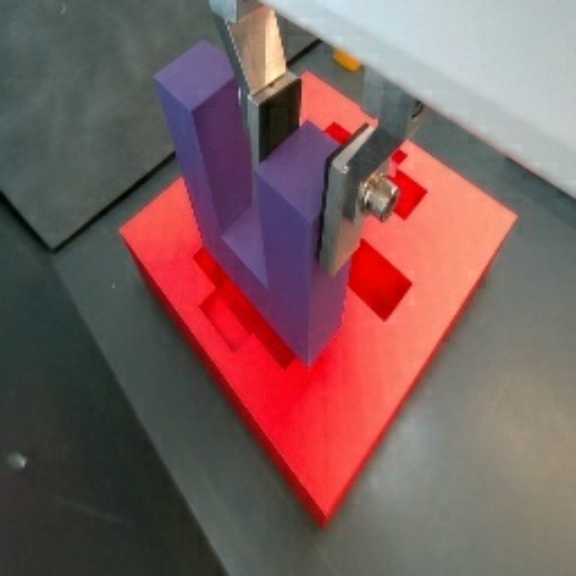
Q: Check if the point at (536, 196) is closer to camera than the point at (248, 550). (yes/no)
A: no
Q: For this photo, is the point at (318, 66) or the point at (397, 241) closer to the camera?
A: the point at (397, 241)
Q: Is the point at (491, 541) more than 400 millimetres from where the picture was taken? (yes/no)
A: no
Q: Please verify whether the lens is less than 200 millimetres from the point at (541, 487). (yes/no)
A: no
Q: From the camera, how far is the point at (70, 237) in millimetres? No need to be exact. Spell it out.
A: three hundred sixty-five millimetres
